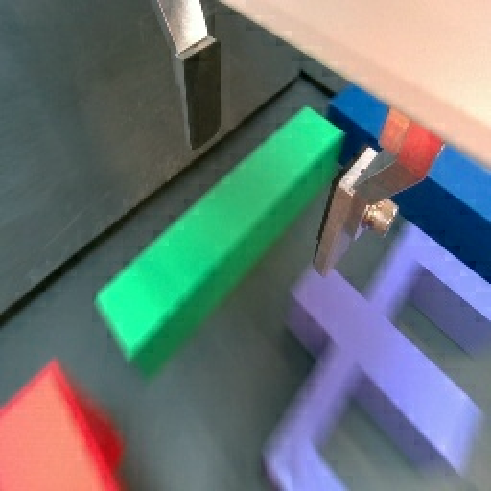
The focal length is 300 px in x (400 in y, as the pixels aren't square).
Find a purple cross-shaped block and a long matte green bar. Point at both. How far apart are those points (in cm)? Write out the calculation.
Purple cross-shaped block: pixel (363, 359), depth ≈ 16.3 cm
Long matte green bar: pixel (162, 296), depth ≈ 17.2 cm
Gap in the image plane ≈ 11.5 cm
Depth gap = 17.2 - 16.3 = 0.9 cm
Distance = sqrt(gap in the image plane^2 + depth gap^2) = sqrt(11.5^2 + 0.9^2) = 11.5 cm
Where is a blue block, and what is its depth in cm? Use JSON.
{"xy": [453, 206], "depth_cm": 21.5}
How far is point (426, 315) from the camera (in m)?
0.207
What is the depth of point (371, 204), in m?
0.111
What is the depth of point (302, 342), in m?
0.198
